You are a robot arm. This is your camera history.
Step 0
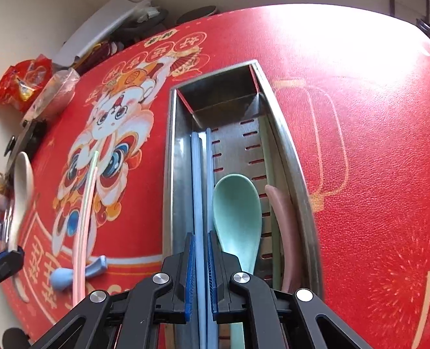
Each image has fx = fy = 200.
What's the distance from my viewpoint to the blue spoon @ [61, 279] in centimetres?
17.2
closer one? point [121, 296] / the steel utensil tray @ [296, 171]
point [121, 296]
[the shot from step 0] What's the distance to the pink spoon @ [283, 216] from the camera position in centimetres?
12.1
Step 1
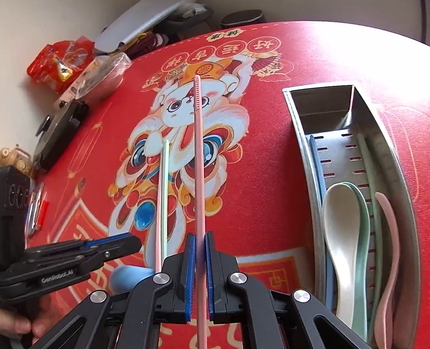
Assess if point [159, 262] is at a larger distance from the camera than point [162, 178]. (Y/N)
N.
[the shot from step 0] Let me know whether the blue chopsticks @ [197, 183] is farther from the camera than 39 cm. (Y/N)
N.
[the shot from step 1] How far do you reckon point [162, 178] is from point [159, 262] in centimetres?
10.6
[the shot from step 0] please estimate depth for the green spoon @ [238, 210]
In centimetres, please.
14.4
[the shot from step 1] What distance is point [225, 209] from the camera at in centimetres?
20.6
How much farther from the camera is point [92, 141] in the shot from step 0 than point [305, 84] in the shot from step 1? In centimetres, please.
4.4
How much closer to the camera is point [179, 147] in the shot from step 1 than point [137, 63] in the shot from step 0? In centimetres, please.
10.4
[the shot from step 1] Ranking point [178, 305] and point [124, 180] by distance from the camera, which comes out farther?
point [124, 180]
